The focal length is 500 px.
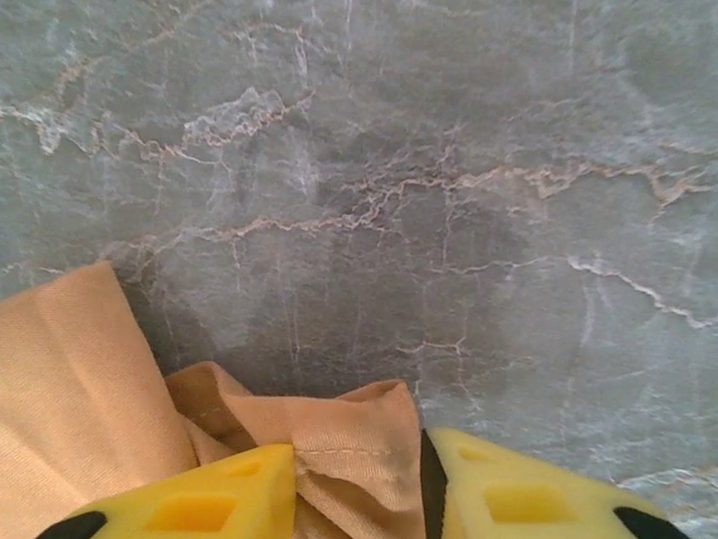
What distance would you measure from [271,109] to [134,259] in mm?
43

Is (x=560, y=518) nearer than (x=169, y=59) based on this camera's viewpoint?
Yes

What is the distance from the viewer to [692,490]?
10.7cm

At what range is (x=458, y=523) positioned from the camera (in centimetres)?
6.2

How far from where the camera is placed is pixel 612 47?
0.306 ft

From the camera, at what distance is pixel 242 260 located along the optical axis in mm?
103

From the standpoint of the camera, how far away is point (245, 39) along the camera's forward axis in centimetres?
9.6

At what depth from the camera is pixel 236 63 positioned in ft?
0.318

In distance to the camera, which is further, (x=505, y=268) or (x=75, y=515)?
(x=505, y=268)

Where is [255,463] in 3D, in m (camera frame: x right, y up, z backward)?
(-0.016, -0.031, -0.078)

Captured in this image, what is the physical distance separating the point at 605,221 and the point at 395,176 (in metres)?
0.042

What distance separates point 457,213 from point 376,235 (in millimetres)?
17

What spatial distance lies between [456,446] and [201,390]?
0.055m

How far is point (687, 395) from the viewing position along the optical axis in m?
0.103

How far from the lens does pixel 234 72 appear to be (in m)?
0.097

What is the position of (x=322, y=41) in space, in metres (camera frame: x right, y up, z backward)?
(-0.007, 0.044, -0.096)

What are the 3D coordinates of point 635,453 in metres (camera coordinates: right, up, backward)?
(0.059, -0.039, -0.106)

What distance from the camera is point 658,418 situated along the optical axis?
105 mm

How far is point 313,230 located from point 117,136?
44 mm

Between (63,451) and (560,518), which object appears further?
(63,451)

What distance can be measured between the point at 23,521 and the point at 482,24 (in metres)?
0.135
